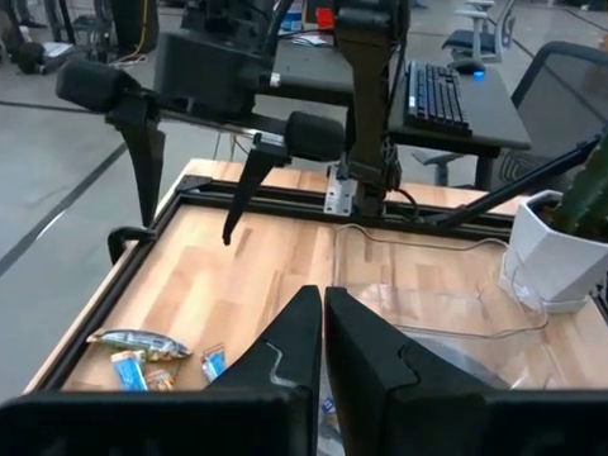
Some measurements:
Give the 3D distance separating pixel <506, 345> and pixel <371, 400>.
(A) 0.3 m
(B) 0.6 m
(B)
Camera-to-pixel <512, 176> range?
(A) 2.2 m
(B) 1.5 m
(B)
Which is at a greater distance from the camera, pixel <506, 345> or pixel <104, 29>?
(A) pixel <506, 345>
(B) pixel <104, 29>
(B)
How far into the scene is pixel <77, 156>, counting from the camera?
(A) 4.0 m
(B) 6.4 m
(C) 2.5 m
(C)
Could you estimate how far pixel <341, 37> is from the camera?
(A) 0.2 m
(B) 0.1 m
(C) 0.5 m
(C)
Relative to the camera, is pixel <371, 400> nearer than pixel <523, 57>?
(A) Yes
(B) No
(A)
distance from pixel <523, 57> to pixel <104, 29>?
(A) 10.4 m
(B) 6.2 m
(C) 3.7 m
(C)
